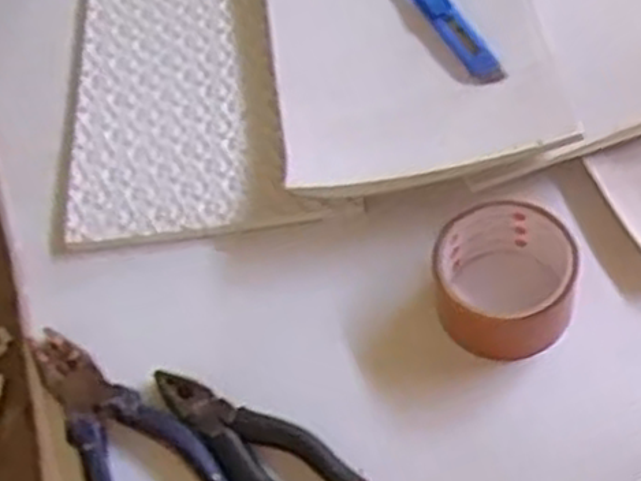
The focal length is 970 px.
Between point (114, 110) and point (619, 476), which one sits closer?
point (619, 476)

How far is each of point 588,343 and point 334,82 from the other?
26.2 cm

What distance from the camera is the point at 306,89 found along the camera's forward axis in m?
0.706

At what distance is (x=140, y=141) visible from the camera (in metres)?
0.702

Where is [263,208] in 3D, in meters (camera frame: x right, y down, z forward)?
(-0.036, -0.021, 0.666)

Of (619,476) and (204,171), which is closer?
(619,476)

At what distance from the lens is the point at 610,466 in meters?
0.547

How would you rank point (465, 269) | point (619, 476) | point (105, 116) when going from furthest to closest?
point (105, 116) → point (465, 269) → point (619, 476)

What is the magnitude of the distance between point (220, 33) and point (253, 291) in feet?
0.710

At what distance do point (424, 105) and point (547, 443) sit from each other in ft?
0.788

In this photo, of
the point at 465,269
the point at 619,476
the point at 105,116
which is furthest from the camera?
the point at 105,116

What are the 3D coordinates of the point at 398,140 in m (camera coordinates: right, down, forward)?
(0.052, -0.066, 0.647)

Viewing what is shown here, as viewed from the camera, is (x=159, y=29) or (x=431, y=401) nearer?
(x=431, y=401)

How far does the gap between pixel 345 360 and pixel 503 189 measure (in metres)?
0.158

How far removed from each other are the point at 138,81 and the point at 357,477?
33.7 cm

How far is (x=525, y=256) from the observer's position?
0.631m

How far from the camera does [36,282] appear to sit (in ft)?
2.154

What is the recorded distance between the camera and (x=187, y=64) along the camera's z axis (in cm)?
74.2

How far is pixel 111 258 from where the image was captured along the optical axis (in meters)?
0.661

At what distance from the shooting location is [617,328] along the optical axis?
59.1cm

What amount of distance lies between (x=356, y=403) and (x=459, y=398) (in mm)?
62

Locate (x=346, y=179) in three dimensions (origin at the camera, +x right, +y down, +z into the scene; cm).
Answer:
(1.8, -3.8, 62.7)

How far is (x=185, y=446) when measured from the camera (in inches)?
22.78
